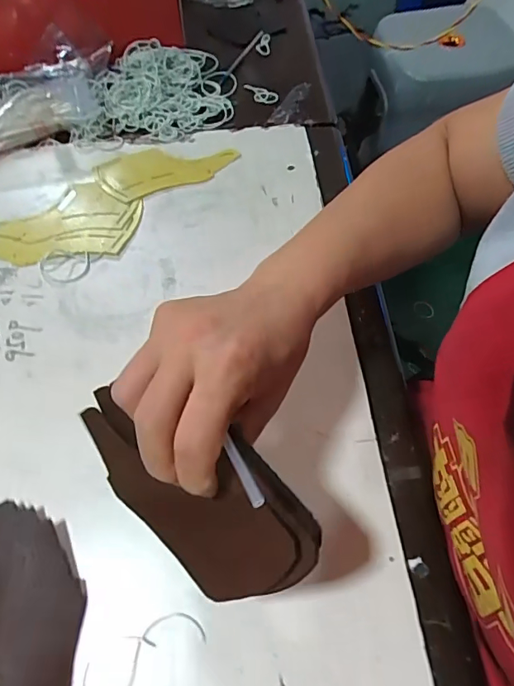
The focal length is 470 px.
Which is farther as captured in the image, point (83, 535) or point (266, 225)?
point (266, 225)

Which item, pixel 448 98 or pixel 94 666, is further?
pixel 448 98

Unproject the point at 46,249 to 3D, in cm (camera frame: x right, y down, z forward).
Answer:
(-20.1, -9.0, 44.8)

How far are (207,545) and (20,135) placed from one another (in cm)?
49.3

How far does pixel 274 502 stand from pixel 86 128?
0.48 m

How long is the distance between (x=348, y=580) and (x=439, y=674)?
0.07m

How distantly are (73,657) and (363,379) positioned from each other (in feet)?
0.86

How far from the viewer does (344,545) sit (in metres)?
0.31

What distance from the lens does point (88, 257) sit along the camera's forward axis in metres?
0.44

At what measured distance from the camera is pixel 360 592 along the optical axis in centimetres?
29.4

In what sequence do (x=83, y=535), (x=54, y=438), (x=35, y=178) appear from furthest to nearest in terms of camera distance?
(x=35, y=178), (x=54, y=438), (x=83, y=535)

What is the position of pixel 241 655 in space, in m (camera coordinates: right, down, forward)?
(-0.009, 0.186, 0.280)

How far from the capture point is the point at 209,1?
27.40 inches

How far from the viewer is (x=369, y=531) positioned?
1.020ft

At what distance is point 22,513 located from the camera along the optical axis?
1.051 feet

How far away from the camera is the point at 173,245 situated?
17.47 inches

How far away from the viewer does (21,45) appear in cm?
60.9

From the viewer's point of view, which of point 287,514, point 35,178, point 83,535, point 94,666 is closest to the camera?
point 287,514

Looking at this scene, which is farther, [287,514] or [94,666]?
[94,666]

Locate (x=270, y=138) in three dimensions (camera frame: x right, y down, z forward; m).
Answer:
(0.015, -0.225, 0.518)

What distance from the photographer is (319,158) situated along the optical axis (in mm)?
509

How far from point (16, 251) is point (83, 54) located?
0.31m

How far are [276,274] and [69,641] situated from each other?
0.835 ft
